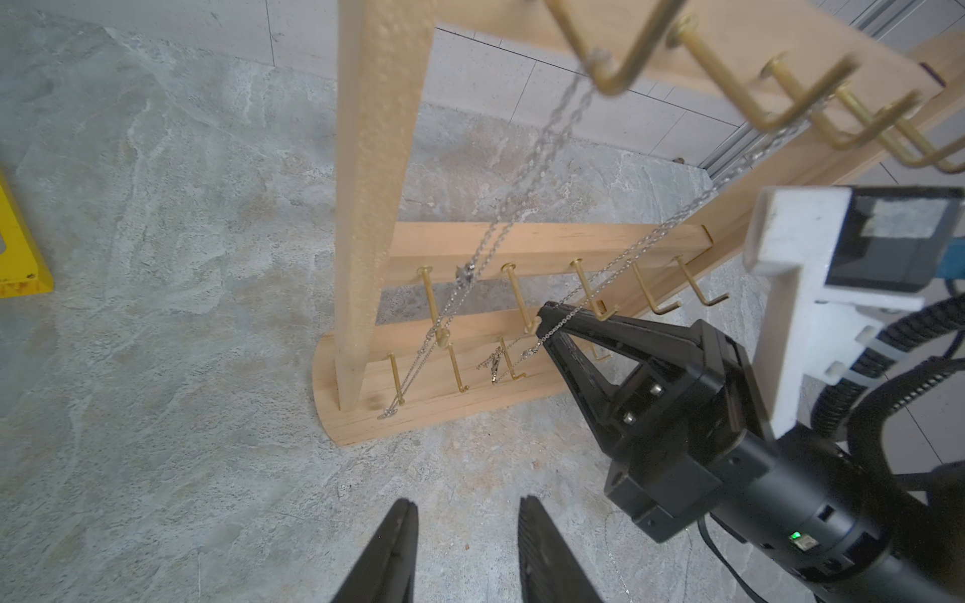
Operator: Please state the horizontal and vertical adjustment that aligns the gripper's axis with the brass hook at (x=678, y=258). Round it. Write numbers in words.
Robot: right twelve centimetres and up three centimetres
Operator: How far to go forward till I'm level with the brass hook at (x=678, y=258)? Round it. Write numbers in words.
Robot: twelve centimetres
